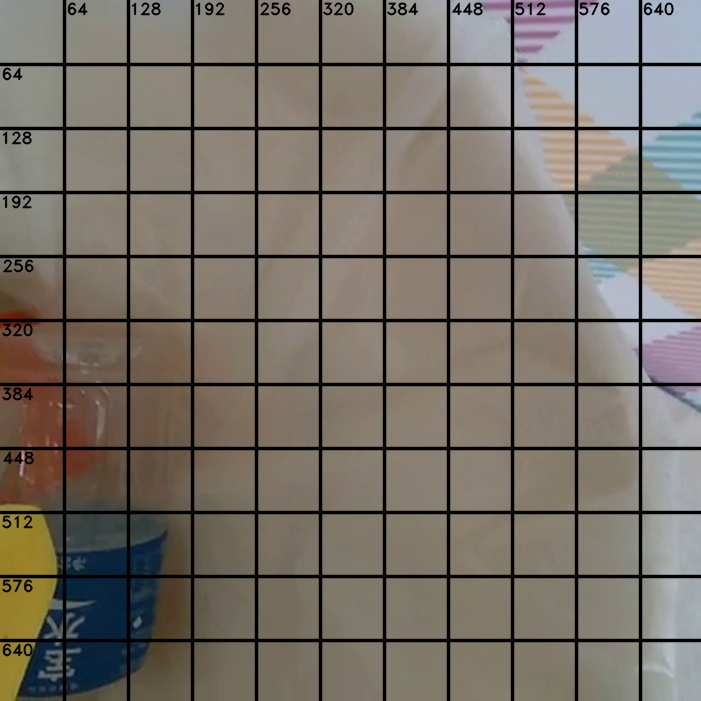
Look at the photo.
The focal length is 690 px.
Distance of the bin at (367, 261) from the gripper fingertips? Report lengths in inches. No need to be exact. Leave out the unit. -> 4
